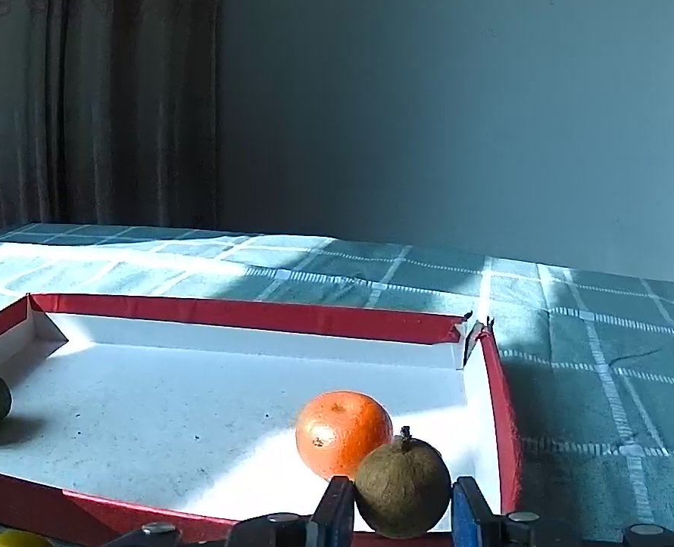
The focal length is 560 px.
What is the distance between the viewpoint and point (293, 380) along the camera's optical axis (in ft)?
1.085

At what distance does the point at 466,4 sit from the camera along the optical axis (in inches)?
40.87

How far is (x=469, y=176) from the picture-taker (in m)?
1.118

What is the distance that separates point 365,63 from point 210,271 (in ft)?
2.629

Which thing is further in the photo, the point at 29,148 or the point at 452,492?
the point at 29,148

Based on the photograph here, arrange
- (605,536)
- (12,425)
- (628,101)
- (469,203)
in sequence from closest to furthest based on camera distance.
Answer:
(605,536)
(12,425)
(628,101)
(469,203)

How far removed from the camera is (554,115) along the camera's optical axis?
1.002 meters

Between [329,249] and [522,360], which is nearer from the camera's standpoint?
[522,360]

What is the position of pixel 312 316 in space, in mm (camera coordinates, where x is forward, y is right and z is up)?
(355, -15, -27)

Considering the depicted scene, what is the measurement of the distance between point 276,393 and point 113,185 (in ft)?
3.223

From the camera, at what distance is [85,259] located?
0.563 meters

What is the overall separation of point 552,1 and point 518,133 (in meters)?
0.281

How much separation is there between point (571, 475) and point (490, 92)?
0.952m

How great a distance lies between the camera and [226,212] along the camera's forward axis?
1.444m

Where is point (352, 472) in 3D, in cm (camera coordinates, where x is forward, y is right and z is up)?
(22.8, 0.6, -8.3)

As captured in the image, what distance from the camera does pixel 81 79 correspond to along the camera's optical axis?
39.93 inches

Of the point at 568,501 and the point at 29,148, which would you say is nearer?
the point at 568,501

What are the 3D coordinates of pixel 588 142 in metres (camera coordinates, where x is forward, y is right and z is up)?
(0.978, 0.463, 0.260)

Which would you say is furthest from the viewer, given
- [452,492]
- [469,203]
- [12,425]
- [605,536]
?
[469,203]

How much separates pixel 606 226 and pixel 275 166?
758 mm

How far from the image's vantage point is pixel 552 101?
0.997m

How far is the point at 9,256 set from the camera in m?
0.600

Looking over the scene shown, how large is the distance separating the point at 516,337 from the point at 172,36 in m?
1.172
